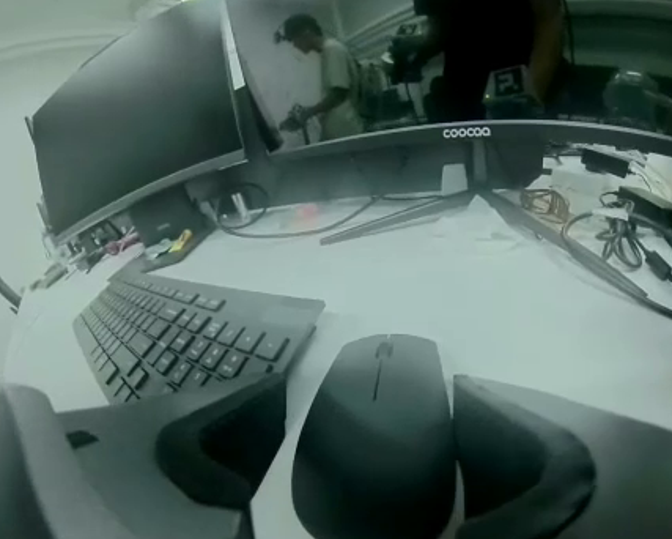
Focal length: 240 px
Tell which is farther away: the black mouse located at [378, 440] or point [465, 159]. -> Point [465, 159].
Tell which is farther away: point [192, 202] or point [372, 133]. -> Point [192, 202].
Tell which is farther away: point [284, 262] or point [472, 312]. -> Point [284, 262].
